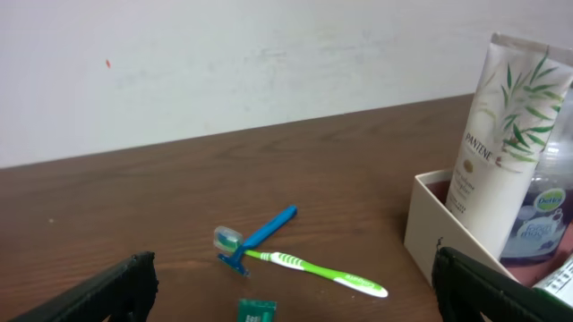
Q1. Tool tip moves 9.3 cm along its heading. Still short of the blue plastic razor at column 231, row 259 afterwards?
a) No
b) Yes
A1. b

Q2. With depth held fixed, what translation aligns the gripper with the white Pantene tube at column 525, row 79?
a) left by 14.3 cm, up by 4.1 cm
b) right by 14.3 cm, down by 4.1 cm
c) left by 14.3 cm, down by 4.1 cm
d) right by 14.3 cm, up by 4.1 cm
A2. d

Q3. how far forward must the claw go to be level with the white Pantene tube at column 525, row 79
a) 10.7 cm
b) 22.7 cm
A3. a

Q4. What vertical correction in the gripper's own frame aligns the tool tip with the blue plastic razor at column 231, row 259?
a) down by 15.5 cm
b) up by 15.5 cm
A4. a

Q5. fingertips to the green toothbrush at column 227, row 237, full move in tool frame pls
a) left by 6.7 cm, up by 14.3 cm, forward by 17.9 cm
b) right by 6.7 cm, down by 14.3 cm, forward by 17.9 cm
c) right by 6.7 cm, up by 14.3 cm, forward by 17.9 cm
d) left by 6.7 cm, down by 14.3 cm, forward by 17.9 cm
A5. d

